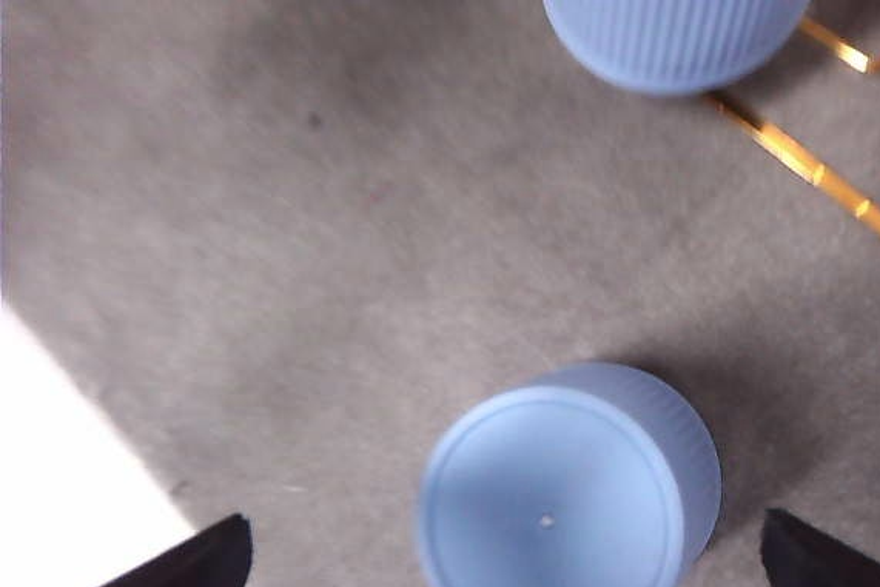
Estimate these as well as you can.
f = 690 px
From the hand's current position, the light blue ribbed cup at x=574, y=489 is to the right.
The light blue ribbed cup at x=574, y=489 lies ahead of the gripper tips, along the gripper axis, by 0.02 m.
